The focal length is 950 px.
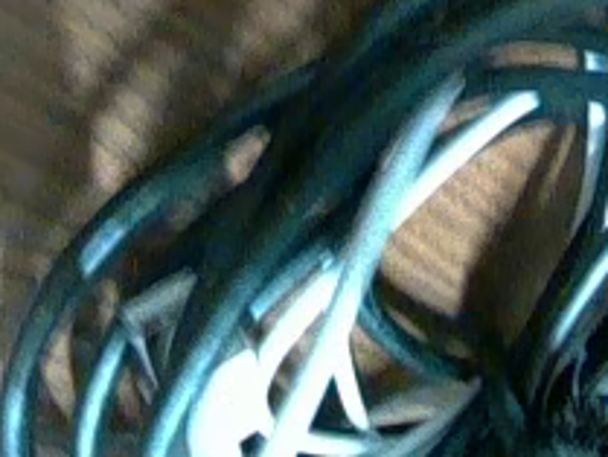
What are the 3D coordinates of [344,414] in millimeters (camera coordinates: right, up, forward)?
(6, -28, 146)

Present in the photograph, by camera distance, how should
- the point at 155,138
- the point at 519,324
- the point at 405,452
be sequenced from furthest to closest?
the point at 519,324 → the point at 405,452 → the point at 155,138

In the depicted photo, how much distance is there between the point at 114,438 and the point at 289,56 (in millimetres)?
58

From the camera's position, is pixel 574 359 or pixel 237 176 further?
pixel 574 359

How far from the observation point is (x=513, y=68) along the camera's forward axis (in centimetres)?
12.0

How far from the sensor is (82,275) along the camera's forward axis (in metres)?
0.11

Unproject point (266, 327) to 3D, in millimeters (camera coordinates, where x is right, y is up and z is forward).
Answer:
(-5, -12, 118)

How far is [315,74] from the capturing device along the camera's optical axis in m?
0.11

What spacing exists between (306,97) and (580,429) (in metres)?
0.06

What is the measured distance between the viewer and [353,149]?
0.360 feet

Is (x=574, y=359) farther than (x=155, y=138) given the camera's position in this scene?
Yes

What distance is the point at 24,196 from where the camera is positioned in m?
0.10

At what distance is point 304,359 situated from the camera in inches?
4.76

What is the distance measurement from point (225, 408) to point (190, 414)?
0.041ft

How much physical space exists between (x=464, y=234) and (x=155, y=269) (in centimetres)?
5.6

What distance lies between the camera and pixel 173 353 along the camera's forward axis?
0.11m

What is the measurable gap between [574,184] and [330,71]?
67 mm

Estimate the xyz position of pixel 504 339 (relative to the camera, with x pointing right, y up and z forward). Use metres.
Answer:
(0.036, -0.020, 0.177)

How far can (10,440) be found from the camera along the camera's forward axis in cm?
11.8

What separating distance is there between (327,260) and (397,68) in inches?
0.96

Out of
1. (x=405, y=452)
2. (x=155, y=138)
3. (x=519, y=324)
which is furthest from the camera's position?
(x=519, y=324)

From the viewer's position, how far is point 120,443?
0.13 metres

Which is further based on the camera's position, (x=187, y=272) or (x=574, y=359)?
(x=574, y=359)
